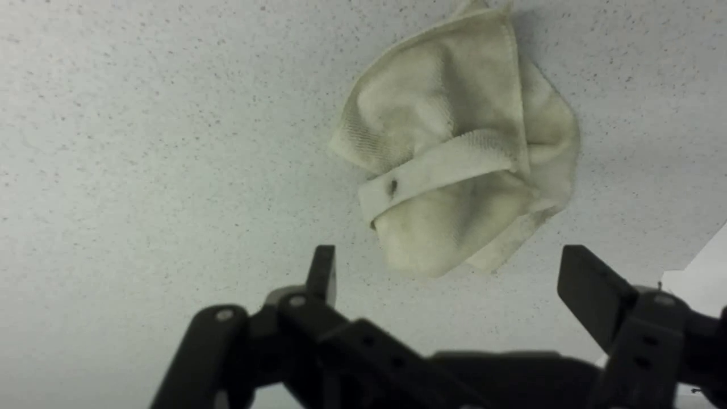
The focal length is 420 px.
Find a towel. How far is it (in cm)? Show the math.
Pixel: (458, 126)
Edge pixels: (361, 206), (555, 91)
Apparent span = √((555 - 361)² + (206 - 91)²) = 226 px
Physical span ≈ 15.7 cm
Distance = focal length × physical span / apparent span = 420 × 15.7 / 226 = 29.2 cm
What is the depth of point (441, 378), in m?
0.077
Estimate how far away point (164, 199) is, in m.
0.327
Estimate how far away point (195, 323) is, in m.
0.106
